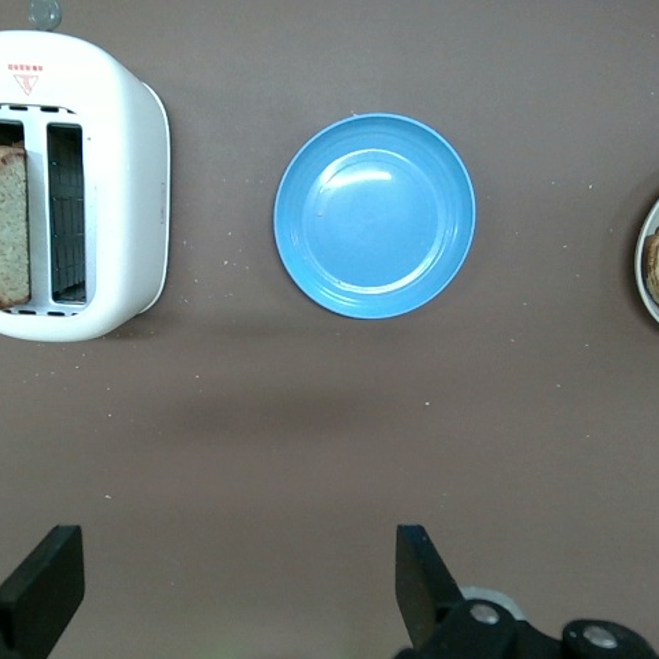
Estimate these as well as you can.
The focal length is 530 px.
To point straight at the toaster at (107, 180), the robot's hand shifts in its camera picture up.
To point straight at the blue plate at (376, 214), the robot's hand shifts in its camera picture up.
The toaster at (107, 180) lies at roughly 37.9 centimetres from the camera.
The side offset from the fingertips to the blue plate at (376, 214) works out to 11.2 centimetres to the right.
